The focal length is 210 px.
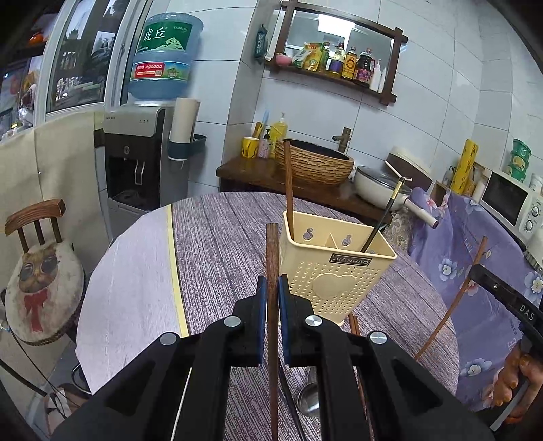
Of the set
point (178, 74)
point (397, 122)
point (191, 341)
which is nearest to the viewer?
point (191, 341)

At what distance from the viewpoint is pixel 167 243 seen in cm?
36.9

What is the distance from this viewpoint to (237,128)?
0.918 m

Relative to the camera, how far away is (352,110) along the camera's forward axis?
3.263 ft

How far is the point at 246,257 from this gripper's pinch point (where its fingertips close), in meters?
0.269

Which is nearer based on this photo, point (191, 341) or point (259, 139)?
point (191, 341)

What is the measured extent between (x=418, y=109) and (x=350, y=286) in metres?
1.301

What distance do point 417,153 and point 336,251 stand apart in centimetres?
128.1

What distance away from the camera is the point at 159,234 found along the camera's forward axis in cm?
38.3

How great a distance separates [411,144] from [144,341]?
146.7 cm

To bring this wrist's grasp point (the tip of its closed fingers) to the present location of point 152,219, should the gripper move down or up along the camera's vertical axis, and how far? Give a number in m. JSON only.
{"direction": "up", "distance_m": 0.053}

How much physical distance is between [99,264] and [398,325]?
0.564 meters

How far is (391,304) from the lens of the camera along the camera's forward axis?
1.174 feet

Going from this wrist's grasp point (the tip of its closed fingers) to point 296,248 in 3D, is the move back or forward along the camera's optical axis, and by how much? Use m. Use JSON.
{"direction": "forward", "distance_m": 0.073}

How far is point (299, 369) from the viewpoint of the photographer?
0.226 metres

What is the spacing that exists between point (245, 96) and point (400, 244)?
3.328 ft

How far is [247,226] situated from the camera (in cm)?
49.0

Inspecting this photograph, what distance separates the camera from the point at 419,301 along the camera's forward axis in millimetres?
375

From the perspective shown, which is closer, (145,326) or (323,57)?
(145,326)

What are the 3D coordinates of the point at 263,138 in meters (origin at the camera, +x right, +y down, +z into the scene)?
(-0.045, -0.480, 1.051)

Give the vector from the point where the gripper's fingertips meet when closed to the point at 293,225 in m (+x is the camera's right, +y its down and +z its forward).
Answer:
(0.026, -0.038, 0.124)

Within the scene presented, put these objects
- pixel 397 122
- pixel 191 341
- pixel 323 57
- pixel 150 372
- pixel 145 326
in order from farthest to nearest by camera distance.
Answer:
1. pixel 397 122
2. pixel 323 57
3. pixel 145 326
4. pixel 191 341
5. pixel 150 372

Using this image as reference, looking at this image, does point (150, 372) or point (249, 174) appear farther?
point (249, 174)

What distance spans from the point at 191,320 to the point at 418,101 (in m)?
1.481

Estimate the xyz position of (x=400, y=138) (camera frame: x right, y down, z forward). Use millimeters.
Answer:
(785, -543, 1009)

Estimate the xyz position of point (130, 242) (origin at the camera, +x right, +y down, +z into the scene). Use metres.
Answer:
(-0.281, 0.028, 0.342)

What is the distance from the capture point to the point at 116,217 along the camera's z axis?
76.8cm
